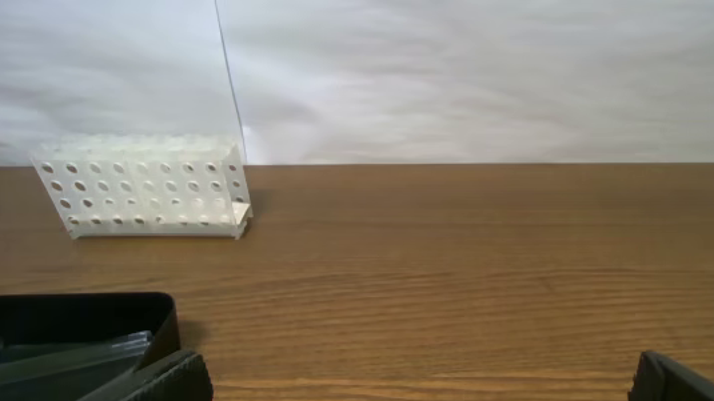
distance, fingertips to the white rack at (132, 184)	44.4 centimetres.
